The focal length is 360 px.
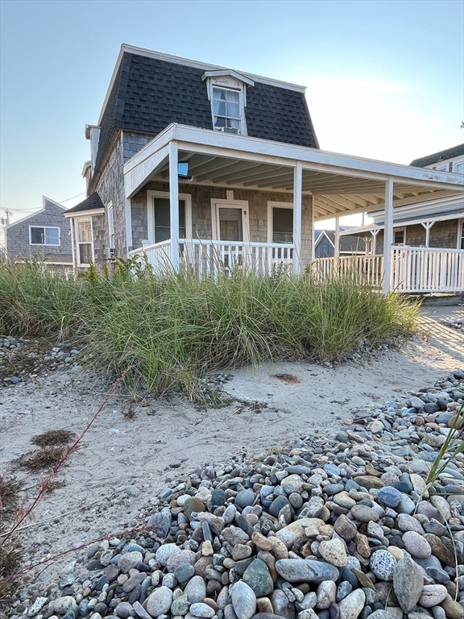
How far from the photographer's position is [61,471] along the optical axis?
1.95 meters

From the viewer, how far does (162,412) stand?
273 cm

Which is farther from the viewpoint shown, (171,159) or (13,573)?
(171,159)

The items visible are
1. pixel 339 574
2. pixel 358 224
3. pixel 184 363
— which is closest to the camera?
pixel 339 574

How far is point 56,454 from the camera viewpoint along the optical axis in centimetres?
209

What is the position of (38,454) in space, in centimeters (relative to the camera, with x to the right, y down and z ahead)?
(-111, 83, 209)

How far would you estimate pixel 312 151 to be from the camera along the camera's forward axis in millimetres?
6559

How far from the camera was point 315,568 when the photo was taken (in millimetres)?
1080

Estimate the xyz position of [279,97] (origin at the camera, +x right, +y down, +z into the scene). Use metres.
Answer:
(1.32, -5.83, 10.04)

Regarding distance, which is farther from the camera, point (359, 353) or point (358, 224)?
point (358, 224)

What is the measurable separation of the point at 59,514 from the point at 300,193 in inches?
242

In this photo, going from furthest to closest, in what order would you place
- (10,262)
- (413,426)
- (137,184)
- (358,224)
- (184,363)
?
(358,224)
(137,184)
(10,262)
(184,363)
(413,426)

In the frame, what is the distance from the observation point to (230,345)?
351 centimetres

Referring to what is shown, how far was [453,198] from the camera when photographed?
1510cm

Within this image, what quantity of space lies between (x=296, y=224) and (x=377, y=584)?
19.9ft

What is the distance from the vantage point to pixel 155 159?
239 inches

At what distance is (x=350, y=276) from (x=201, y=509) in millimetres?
3681

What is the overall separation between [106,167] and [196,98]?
127 inches

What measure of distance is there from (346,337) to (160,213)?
607cm

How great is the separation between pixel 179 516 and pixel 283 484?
0.44m

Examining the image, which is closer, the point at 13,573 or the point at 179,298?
the point at 13,573

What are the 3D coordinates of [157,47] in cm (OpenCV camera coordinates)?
(-198, -697, 969)

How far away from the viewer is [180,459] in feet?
6.70
